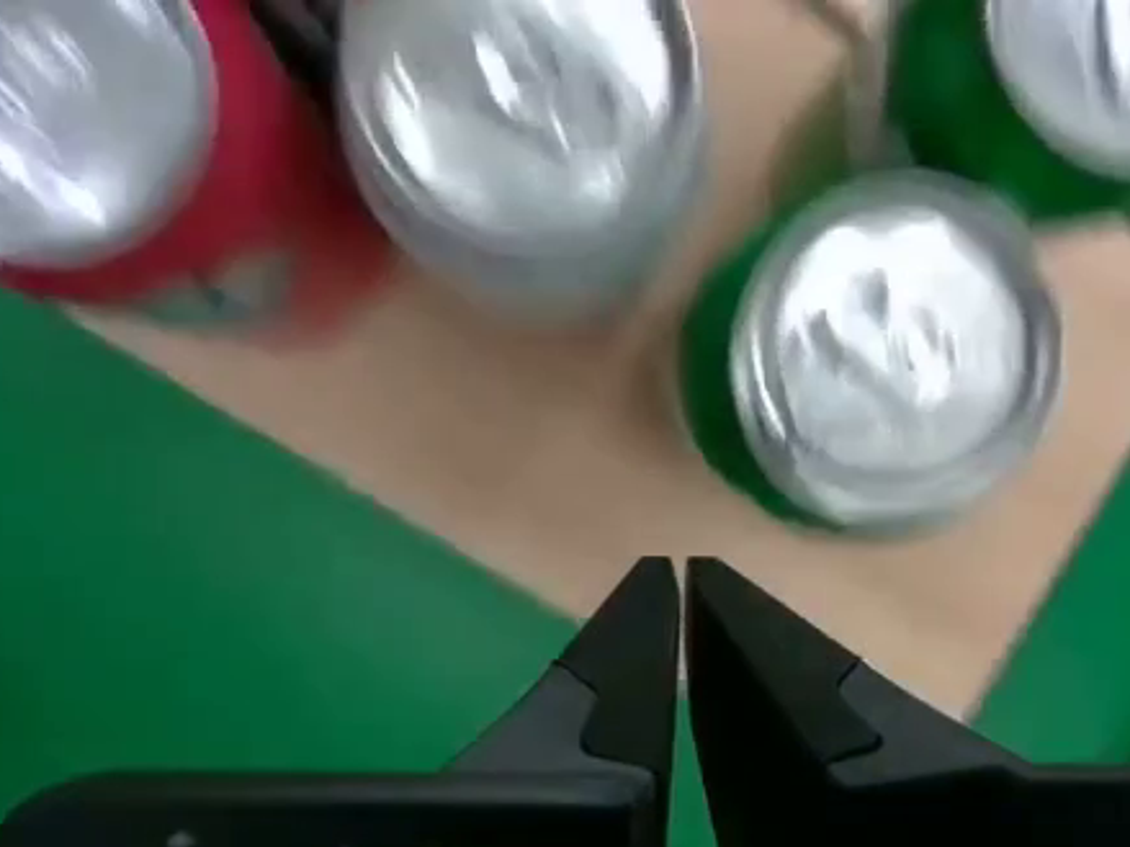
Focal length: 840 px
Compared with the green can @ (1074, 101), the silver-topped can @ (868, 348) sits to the left in the photo.
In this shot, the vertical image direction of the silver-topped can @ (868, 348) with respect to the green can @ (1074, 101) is down.
